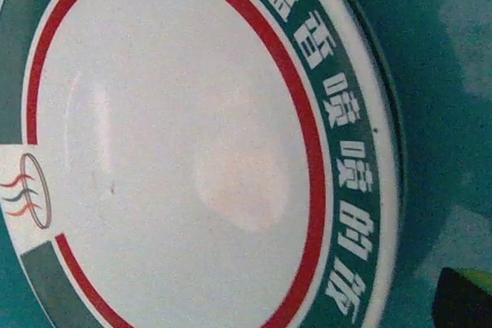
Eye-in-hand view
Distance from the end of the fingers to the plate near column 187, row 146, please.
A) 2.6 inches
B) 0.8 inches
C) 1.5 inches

A) 2.6 inches

